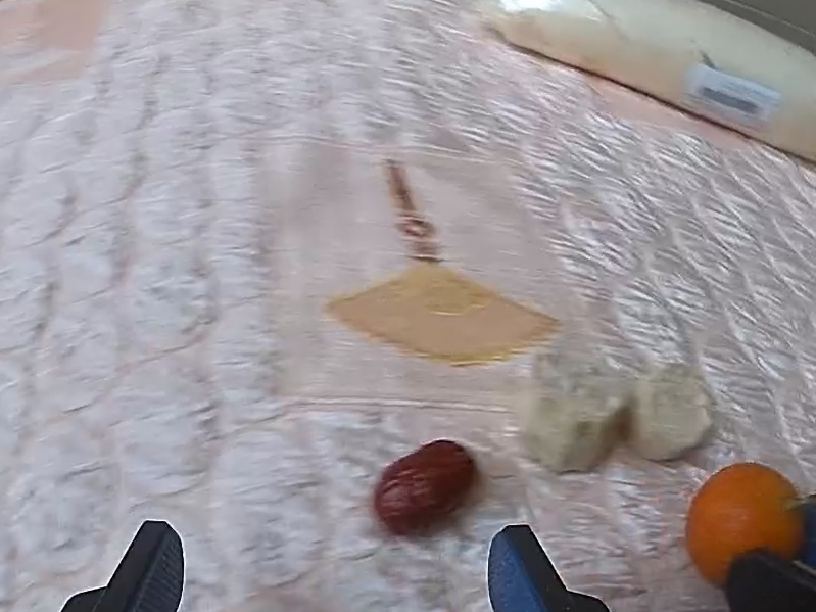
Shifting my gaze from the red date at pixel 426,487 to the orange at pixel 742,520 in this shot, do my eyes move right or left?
Right.
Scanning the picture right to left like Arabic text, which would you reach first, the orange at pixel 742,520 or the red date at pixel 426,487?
The orange.
